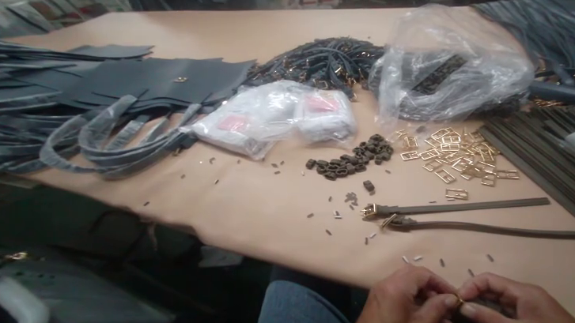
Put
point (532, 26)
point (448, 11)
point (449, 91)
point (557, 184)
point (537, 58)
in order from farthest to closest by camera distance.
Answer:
point (532, 26)
point (537, 58)
point (449, 91)
point (448, 11)
point (557, 184)

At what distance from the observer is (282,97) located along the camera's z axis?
0.479 m

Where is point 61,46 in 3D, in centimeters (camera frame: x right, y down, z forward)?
(-122.6, -87.2, 171.0)

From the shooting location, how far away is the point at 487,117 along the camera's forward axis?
0.388m

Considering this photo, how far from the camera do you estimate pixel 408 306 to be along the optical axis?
0.200 metres

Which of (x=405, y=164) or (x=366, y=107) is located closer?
(x=405, y=164)

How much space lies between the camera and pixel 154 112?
0.674 m

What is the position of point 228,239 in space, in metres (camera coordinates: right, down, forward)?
(-0.076, 0.145, 0.392)

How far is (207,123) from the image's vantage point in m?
0.548

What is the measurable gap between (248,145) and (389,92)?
11.37 inches

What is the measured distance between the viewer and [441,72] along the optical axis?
444 mm

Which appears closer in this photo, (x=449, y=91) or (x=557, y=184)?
(x=557, y=184)

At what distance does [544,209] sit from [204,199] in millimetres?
502

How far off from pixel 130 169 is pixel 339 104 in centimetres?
41.9

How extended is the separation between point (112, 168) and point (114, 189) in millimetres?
51

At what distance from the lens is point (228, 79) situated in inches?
29.92

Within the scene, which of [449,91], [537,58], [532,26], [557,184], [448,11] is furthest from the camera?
[532,26]

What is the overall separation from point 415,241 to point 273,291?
8.58 inches

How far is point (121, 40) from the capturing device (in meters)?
1.634

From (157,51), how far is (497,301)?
6.102 ft

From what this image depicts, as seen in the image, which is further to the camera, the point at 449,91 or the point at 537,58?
the point at 537,58

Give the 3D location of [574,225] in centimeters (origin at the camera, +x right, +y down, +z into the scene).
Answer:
(35.2, 10.8, 24.3)

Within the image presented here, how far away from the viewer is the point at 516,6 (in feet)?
2.108
